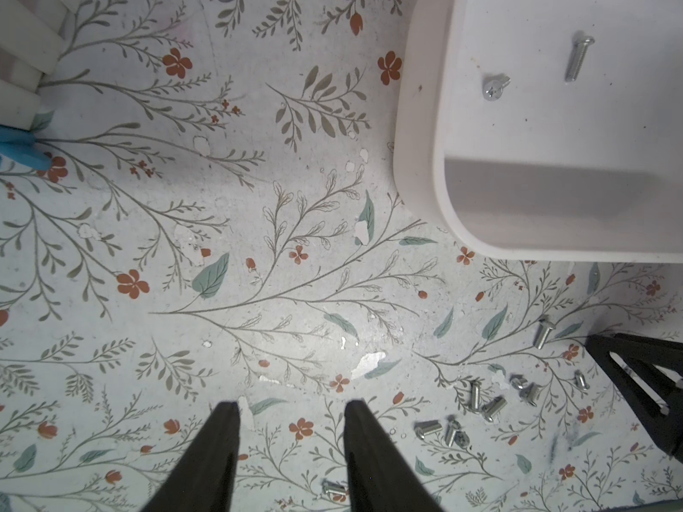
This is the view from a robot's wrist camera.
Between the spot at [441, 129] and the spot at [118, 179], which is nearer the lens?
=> The spot at [441, 129]
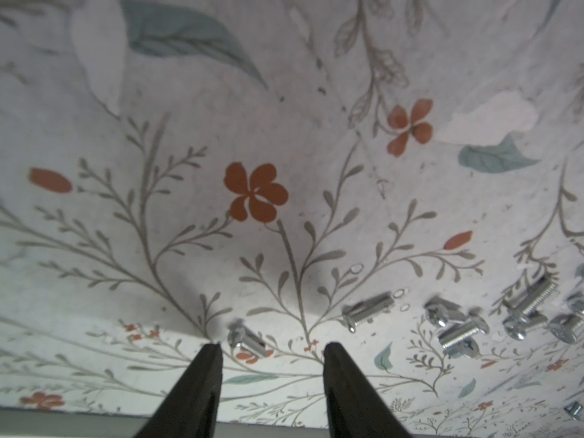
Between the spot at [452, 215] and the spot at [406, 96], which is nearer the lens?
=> The spot at [406, 96]
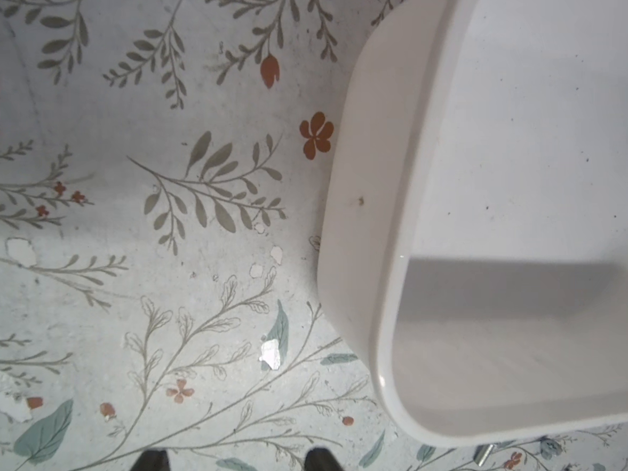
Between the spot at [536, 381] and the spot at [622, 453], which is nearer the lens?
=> The spot at [536, 381]
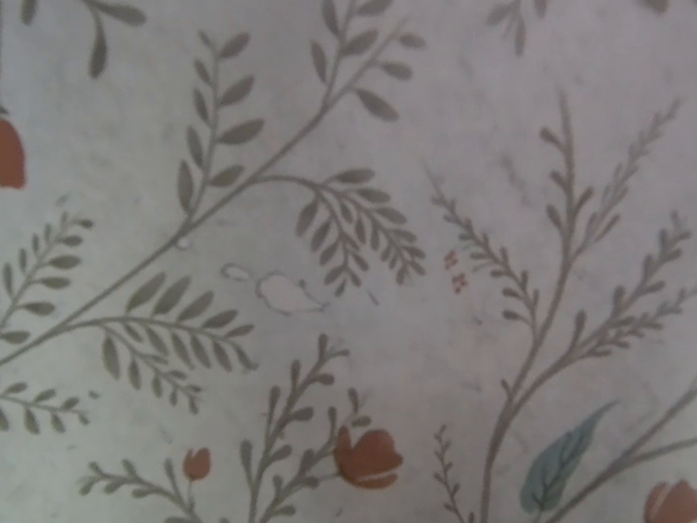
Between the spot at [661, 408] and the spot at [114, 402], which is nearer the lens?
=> The spot at [661, 408]
